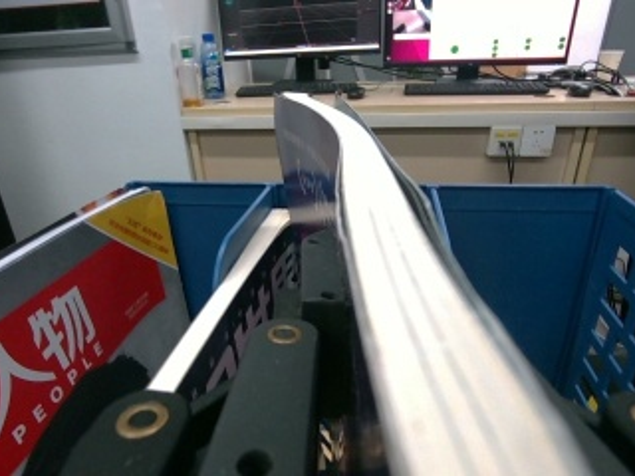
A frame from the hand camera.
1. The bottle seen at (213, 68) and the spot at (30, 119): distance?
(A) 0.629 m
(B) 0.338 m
A
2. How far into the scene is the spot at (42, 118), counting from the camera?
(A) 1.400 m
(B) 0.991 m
A
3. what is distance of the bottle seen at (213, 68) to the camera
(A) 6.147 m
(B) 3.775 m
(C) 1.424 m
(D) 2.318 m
C
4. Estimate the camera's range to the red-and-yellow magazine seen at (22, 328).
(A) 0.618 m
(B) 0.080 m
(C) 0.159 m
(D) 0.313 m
C
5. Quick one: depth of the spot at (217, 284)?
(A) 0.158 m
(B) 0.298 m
A
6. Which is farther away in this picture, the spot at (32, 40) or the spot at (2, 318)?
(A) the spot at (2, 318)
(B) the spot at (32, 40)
B
